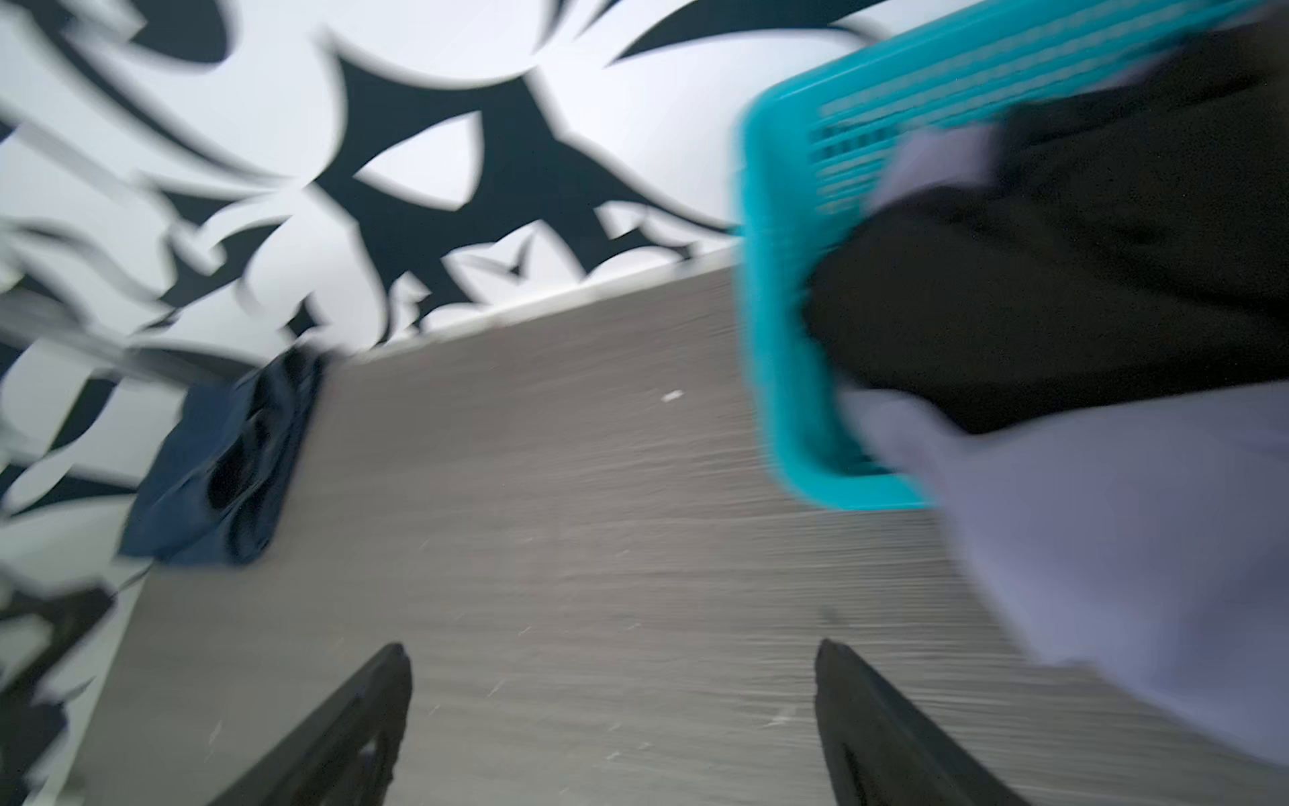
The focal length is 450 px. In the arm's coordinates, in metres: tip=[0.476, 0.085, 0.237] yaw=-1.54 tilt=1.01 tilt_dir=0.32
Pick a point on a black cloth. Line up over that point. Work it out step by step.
Black cloth: pixel (1094, 283)
Going straight down, the gripper lands at: (777, 662)
Offset right in the image ≈ 0.175 m
Offset up in the image ≈ 0.144 m
Image right, in the arm's axes = (cos(yaw), sin(yaw)) = (cos(-1.54), sin(-1.54)) = (0.031, -1.000)
Image up, in the arm's axes = (-sin(yaw), cos(yaw)) = (1.000, 0.031)
Move = offset right · image right + offset up · image up = 0.175 · (0.031, -1.000) + 0.144 · (1.000, 0.031) = (0.149, -0.171) m
Target = tip + move = (0.476, 0.085) + (0.149, -0.171) = (0.625, -0.086) m
Length of the move = √(0.149² + (-0.171)²) = 0.227 m
Lined up before moving (within 0.02 m)? 0.227 ≥ 0.02, so no
